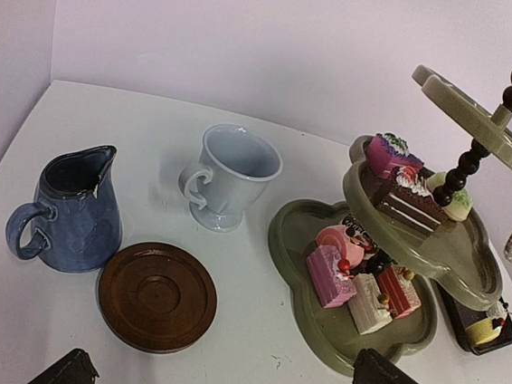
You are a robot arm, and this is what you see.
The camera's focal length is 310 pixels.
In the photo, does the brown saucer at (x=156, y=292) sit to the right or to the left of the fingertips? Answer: left
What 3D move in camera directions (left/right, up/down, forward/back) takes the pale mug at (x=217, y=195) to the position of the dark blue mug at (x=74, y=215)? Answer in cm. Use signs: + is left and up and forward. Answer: [11.1, -1.9, -8.7]
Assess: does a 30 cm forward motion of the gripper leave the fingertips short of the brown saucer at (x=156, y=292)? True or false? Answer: false
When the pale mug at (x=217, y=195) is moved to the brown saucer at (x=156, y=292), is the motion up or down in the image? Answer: down
